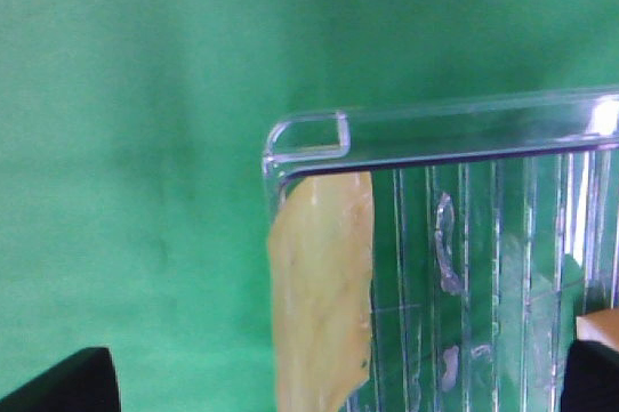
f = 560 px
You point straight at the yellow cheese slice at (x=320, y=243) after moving 0.5 cm to the left and 1.1 cm up.
